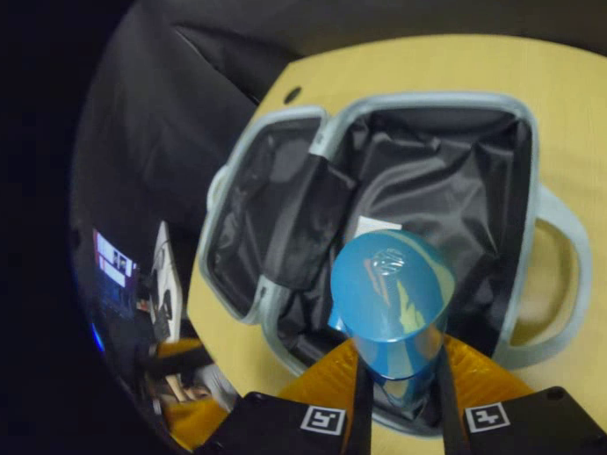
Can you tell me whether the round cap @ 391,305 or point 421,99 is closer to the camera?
The round cap @ 391,305

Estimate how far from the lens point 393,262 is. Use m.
About 0.074 m

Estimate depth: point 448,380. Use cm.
About 8.5 cm

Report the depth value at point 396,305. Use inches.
About 2.7 in

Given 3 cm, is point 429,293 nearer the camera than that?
Nope

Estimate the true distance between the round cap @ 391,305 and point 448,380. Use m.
About 0.055 m

